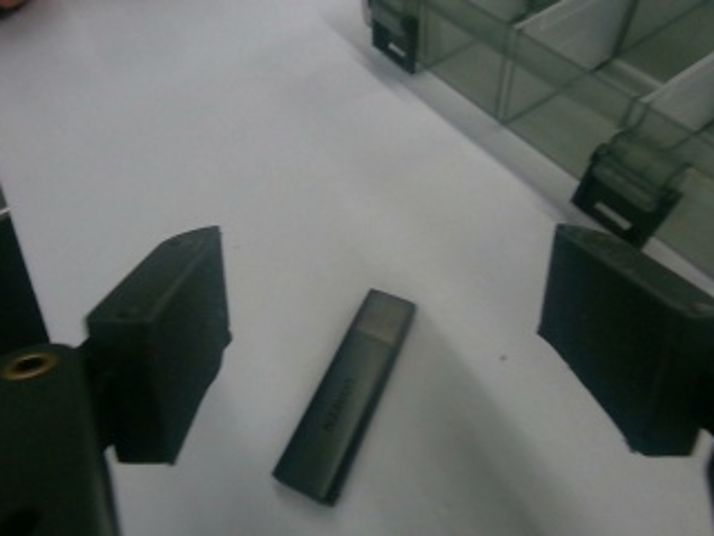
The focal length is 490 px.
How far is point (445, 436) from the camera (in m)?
0.132
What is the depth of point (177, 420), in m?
0.078
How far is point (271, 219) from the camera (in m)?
0.180
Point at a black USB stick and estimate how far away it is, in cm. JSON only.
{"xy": [311, 470], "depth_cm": 12.3}
